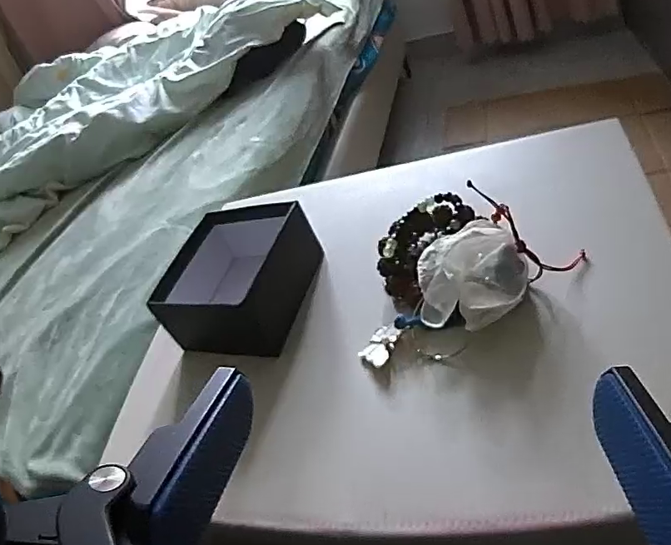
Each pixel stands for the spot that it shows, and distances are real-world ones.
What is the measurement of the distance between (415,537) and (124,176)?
0.774 meters

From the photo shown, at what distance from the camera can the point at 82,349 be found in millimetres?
489

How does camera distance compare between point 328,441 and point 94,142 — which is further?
point 94,142

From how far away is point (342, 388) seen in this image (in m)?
0.331

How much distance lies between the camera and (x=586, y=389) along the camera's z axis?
0.252 metres

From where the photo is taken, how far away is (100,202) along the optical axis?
78.7 cm

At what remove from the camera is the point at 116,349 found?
46.2 cm

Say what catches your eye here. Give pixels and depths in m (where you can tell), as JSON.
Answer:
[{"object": "small white pouch", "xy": [475, 274], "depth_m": 0.308}, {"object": "open black box", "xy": [238, 279]}, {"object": "low grey table", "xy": [496, 448], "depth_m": 0.253}, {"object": "crumpled quilt", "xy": [80, 132], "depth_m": 0.879}, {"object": "dark bead bracelet", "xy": [413, 232]}]

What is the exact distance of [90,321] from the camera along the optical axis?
1.704 ft

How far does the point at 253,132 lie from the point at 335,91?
0.318 metres

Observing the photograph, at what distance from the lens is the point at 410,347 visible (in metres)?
0.332

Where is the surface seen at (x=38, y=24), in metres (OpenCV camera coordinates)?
(-1.448, -1.103, 1.912)

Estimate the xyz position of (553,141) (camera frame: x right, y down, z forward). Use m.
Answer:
(0.196, -0.118, 0.425)

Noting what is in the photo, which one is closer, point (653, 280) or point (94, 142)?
point (653, 280)

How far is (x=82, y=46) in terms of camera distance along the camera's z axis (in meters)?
1.958

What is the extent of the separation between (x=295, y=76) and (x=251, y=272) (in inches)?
21.76

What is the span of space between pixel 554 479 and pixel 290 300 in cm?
23.7

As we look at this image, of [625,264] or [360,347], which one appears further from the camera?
[360,347]
